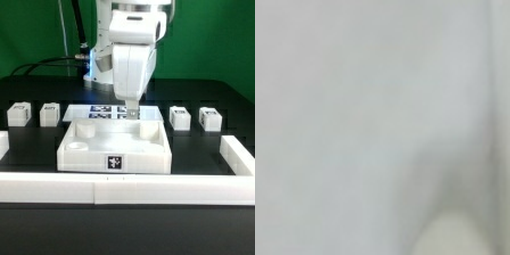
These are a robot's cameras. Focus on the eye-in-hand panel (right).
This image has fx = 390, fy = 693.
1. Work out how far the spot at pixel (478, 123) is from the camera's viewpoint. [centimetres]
around 13.8 cm
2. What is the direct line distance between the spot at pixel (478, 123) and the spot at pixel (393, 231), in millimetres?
around 36 mm
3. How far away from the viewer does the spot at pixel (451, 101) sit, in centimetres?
around 13.6 cm
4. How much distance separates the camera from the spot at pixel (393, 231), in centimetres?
around 14.1 cm
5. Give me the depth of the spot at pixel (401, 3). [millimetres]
around 129 mm
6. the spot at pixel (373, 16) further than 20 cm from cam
no
